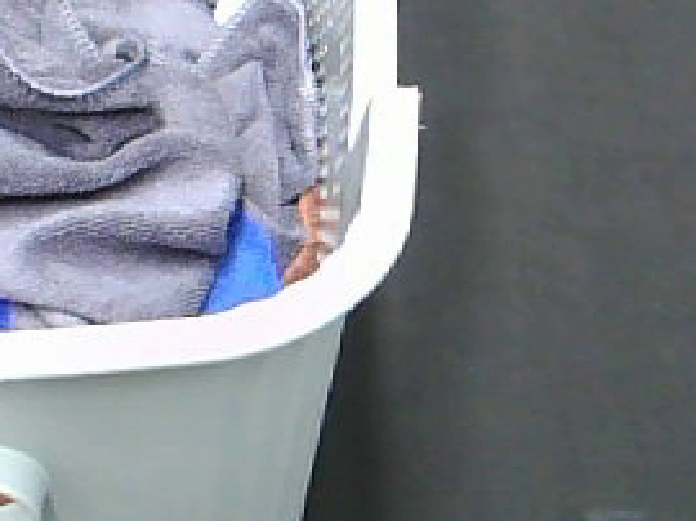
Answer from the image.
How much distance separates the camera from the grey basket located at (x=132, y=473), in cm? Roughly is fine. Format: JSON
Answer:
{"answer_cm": 25}
